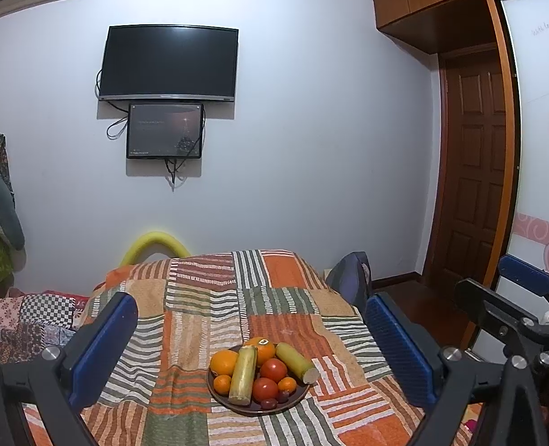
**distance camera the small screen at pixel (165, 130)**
123.9cm

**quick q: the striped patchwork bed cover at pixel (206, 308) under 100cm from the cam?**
yes

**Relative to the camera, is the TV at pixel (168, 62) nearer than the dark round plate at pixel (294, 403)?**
no

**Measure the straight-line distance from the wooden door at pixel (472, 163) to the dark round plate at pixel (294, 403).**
205.6cm

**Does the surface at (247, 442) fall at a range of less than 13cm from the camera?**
no

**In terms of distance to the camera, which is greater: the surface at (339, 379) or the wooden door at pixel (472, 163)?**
the wooden door at pixel (472, 163)

